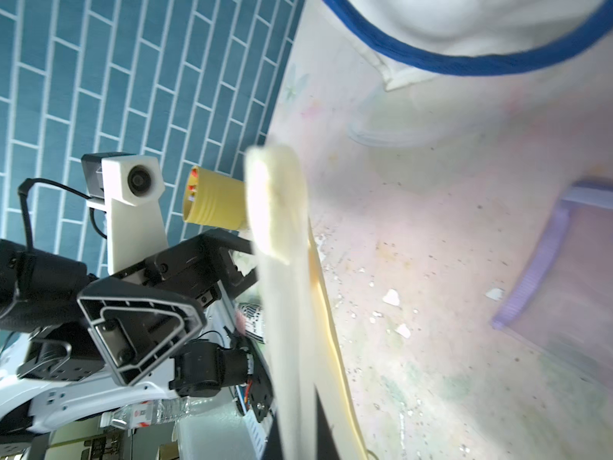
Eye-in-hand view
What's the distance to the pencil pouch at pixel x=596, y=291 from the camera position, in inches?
7.3 in.
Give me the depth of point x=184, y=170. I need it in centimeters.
62.5 cm.
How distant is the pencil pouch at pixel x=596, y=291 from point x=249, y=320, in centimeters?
44.5 cm.
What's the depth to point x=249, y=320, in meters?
0.484 m.
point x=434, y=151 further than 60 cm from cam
No.
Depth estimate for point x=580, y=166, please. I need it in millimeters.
204 mm.
